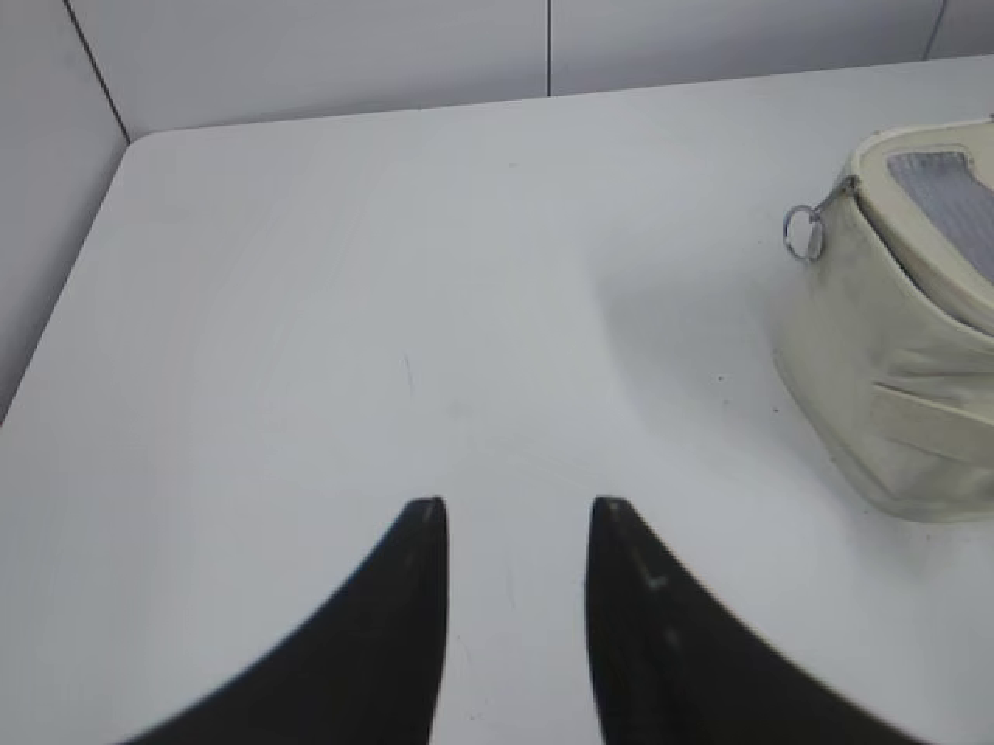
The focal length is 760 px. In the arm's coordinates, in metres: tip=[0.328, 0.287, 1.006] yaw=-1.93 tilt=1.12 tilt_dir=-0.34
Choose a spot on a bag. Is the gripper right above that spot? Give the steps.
Bag: at (886, 342)
Spot straight below the gripper: below the picture
Gap right in the picture ≈ 0.164 m
Gap up in the picture ≈ 0.181 m
Picture right, in the arm's axes = (cos(yaw), sin(yaw)) = (cos(-1.93), sin(-1.93)) = (-0.352, -0.936)
Picture up, in the arm's axes = (-sin(yaw), cos(yaw)) = (0.936, -0.352)
Move = gap right * picture right + gap up * picture up = 0.164 * (-0.352, -0.936) + 0.181 * (0.936, -0.352) = (0.112, -0.217) m
Target = tip + move = (0.328, 0.287) + (0.112, -0.217) = (0.440, 0.070) m
Length of the move = sqrt(0.112^2 + (-0.217)^2) = 0.244 m
Lined up (within 0.02 m)? 0.244 >= 0.02, so no
